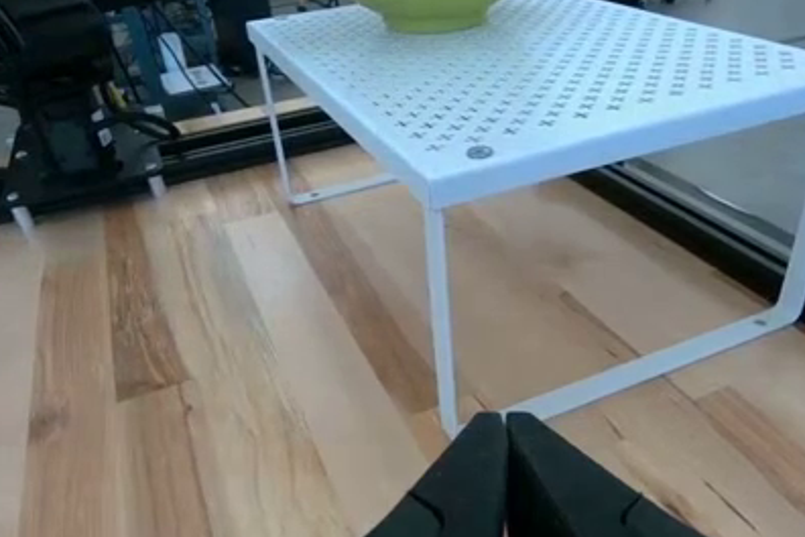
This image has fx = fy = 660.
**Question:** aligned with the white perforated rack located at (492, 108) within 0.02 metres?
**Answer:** no

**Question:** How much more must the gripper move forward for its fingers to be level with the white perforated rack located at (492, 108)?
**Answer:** 19.6 centimetres more.

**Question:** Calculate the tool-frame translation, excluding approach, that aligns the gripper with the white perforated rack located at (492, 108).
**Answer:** It's 0.9 centimetres to the right and 4.3 centimetres up.

